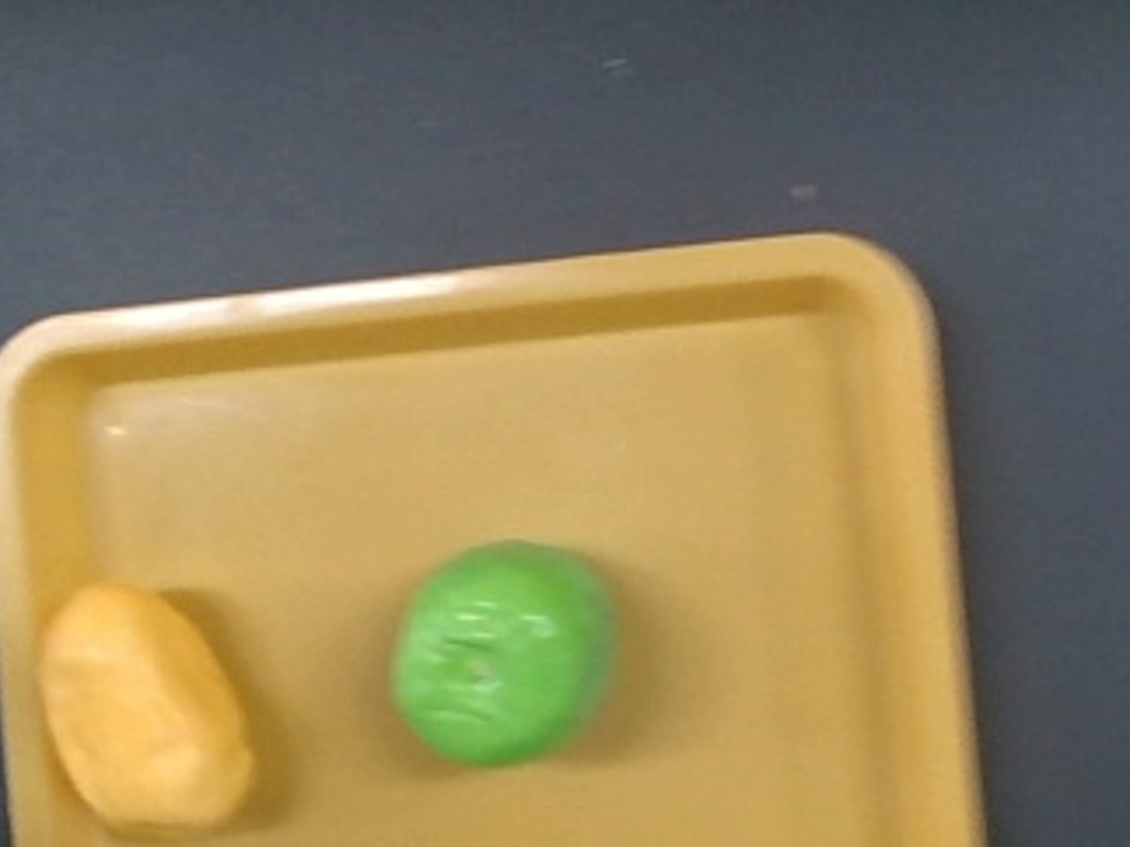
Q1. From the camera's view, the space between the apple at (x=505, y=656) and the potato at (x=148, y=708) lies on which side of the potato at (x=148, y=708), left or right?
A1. Right.

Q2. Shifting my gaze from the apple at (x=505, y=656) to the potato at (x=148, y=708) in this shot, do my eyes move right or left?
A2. Left.

